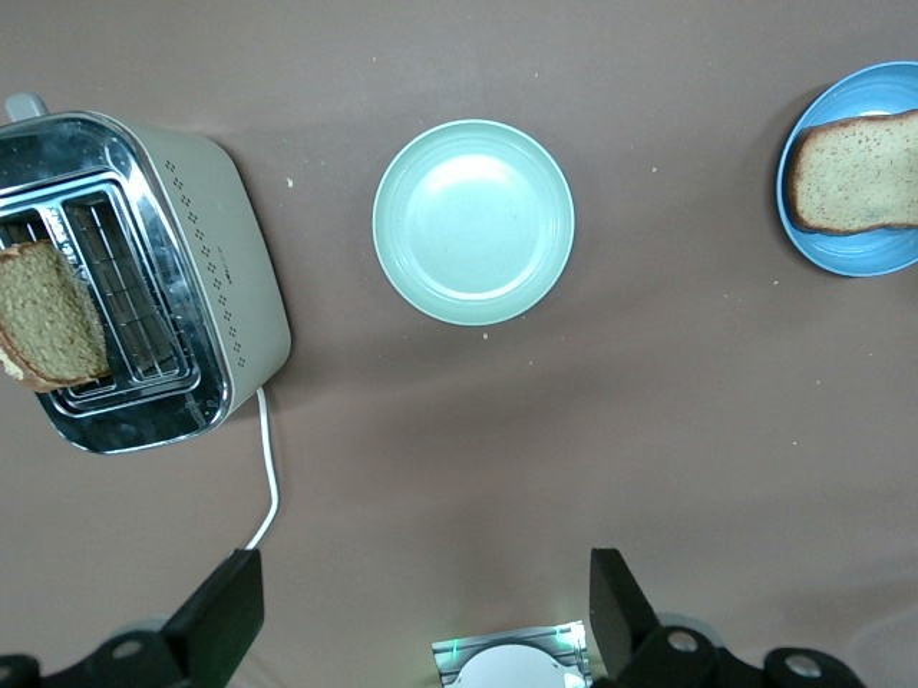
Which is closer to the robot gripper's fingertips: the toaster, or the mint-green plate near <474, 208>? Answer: The toaster.
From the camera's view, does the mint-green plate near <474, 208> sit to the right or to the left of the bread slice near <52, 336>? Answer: Right.
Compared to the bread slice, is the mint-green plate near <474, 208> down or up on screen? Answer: Up.
